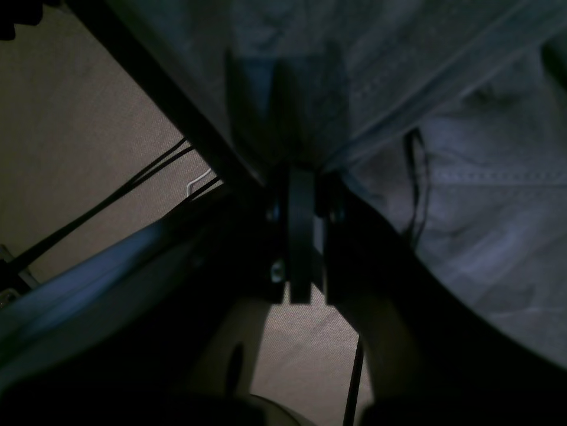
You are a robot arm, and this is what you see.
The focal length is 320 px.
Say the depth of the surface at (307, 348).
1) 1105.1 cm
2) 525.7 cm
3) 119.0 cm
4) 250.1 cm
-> 3)
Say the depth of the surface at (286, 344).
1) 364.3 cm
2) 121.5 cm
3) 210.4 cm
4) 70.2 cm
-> 2)
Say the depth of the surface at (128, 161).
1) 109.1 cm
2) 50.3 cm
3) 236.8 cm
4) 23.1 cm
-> 1)
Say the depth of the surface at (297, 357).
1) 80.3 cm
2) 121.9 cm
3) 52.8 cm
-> 2)
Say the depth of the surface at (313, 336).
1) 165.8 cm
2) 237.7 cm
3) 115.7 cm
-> 3)
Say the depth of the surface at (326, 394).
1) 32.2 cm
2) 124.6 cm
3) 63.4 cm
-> 2)
